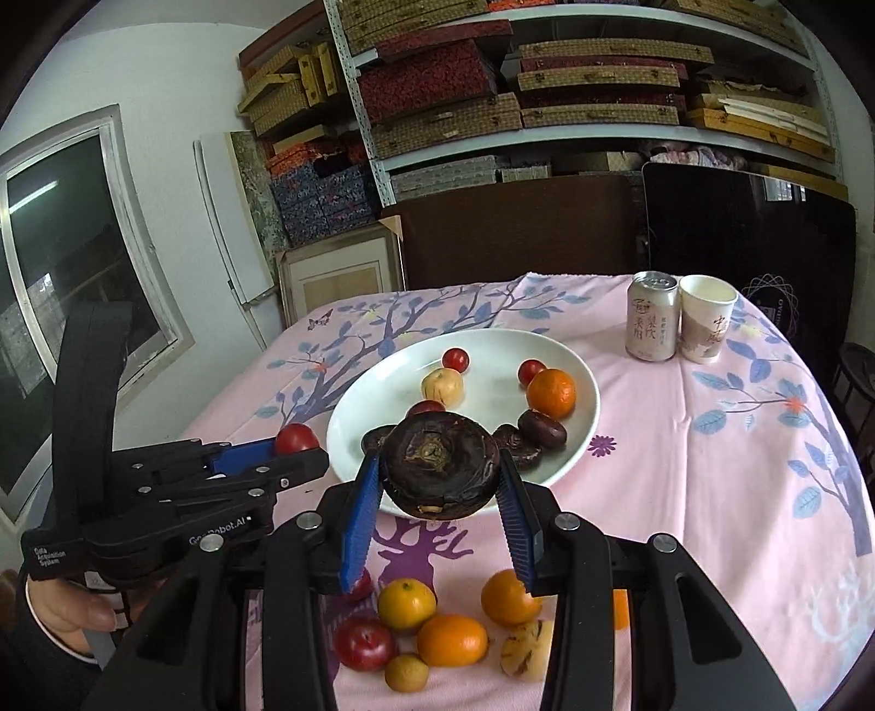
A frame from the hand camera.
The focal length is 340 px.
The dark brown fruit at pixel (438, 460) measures 4.0 centimetres across.
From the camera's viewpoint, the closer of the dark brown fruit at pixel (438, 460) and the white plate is the dark brown fruit.
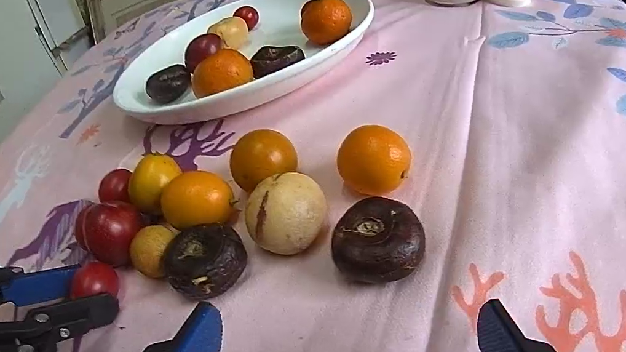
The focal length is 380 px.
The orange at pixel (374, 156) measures 3.6 centimetres across.
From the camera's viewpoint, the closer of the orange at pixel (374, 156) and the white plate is the orange.
